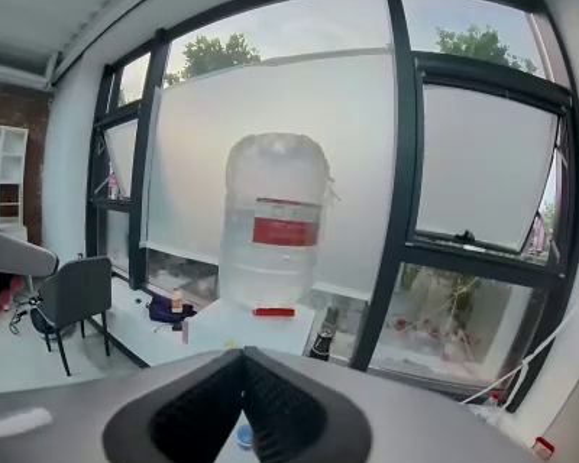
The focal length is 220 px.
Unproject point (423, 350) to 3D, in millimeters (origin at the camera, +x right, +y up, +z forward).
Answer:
(718, -598, 1003)

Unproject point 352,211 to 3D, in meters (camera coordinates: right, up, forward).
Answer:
(0.291, 0.090, 1.021)

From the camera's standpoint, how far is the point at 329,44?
3.225ft

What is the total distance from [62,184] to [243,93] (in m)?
1.913

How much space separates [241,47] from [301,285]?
1455 millimetres

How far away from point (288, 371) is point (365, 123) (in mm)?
1112

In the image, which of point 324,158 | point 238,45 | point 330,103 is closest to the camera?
point 324,158

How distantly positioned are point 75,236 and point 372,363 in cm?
269.9

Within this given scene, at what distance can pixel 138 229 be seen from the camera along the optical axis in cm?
138.1

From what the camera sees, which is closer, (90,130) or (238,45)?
(238,45)

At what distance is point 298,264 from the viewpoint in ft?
1.642

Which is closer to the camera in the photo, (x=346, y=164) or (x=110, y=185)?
(x=346, y=164)

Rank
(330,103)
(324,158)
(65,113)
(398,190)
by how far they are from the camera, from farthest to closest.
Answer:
(65,113) → (330,103) → (398,190) → (324,158)

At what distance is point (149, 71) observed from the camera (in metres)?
1.246

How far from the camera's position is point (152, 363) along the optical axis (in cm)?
103.9

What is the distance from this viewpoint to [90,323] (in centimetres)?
128.1

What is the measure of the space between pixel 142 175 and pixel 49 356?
59.20 inches

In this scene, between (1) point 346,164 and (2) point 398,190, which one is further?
(1) point 346,164

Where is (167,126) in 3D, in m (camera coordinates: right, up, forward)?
(-0.843, 0.773, 1.323)

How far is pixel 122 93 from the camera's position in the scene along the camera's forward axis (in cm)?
151.6

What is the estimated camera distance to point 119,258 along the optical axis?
1671mm

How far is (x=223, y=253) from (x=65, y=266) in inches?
34.99

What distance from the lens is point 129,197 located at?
1503 millimetres
